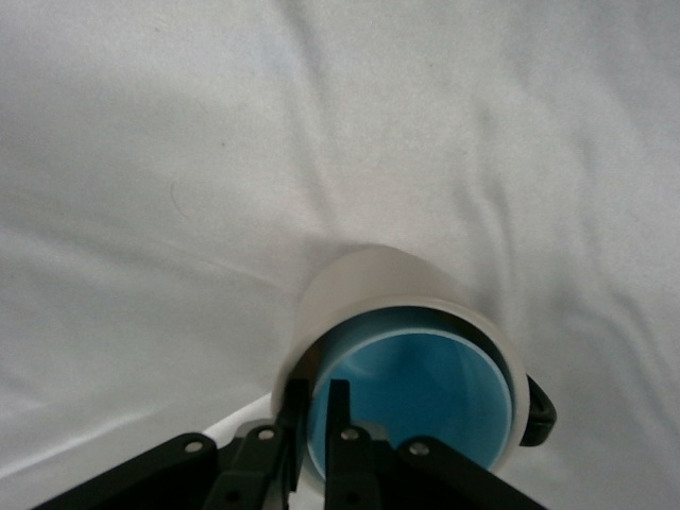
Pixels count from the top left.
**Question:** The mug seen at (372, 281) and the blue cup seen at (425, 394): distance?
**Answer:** 7.4 cm

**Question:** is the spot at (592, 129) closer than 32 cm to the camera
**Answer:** Yes

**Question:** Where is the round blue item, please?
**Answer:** Inside the off-white mug

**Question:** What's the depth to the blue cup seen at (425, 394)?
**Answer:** 20.9 cm

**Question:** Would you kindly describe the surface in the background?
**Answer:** Wrinkled white fabric

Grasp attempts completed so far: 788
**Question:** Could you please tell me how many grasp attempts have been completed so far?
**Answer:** So far, 788 grasp attempts have been completed.

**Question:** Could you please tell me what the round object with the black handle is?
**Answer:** A mug

